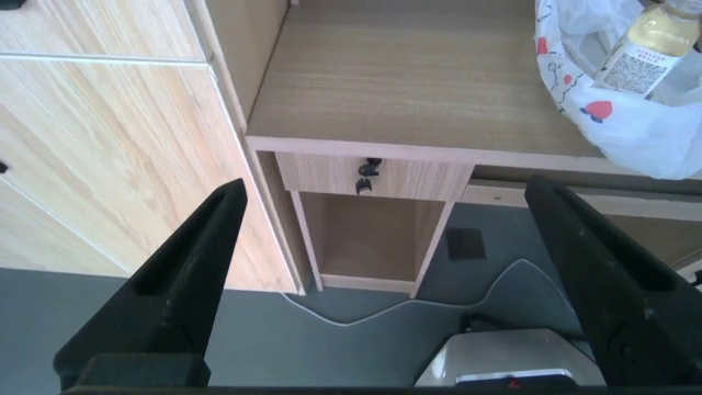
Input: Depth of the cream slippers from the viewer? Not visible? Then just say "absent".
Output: absent
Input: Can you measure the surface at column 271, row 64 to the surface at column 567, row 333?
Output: The segment joining the surface at column 271, row 64 and the surface at column 567, row 333 has a length of 106.6 centimeters.
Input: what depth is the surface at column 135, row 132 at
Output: Relative to the camera, the surface at column 135, row 132 sits at a depth of 50.1 centimeters.
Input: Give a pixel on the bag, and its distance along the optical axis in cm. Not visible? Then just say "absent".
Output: column 615, row 104, 39.9 centimeters
